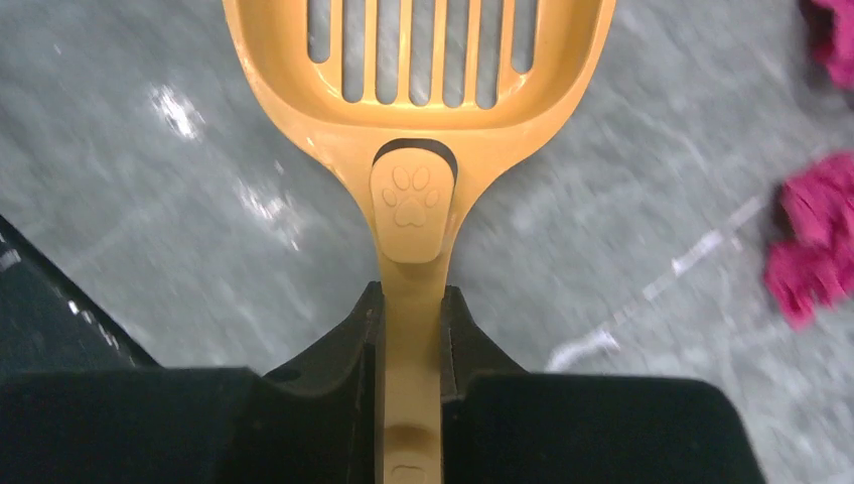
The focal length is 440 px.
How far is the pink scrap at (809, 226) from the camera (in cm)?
16.2
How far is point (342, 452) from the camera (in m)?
0.062
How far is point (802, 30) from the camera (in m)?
0.156
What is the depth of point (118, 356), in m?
0.155
